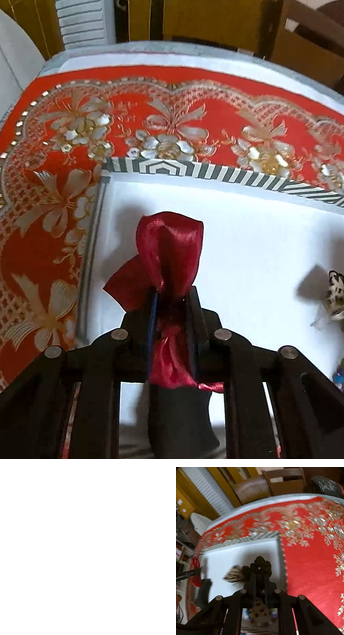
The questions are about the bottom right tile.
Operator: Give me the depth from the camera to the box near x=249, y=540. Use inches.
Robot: Around 8.7 inches.
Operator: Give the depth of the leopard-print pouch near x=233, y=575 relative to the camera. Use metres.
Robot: Around 0.168 metres.
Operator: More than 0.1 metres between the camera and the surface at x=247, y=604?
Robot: No.
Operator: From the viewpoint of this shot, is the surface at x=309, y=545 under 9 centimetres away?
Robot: No.
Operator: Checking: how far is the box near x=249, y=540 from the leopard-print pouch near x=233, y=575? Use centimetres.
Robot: Around 10.3 centimetres.
